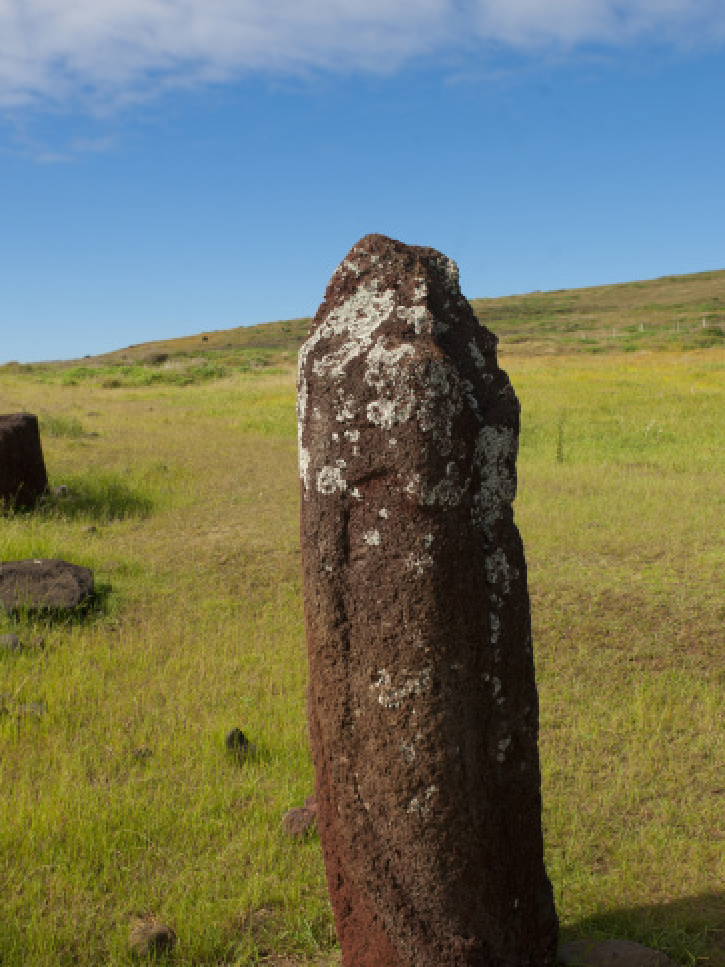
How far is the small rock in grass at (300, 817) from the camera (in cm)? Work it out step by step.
Endpoints: (310, 797), (309, 835)
Real span ~ 20.8 cm
Apparent span = sqrt((310 - 309)**2 + (835 - 797)**2) = 38 px
Focal length ~ 1040 px
Depth = focal length * real span / apparent span = 1040 * 20.8 / 38 = 569.3 cm
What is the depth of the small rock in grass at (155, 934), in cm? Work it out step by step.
Endpoints: (129, 936), (176, 936)
Real span ~ 20.2 cm
Apparent span = 176 - 129 = 47 px
Depth = focal length * real span / apparent span = 1040 * 20.2 / 47 = 447.0 cm
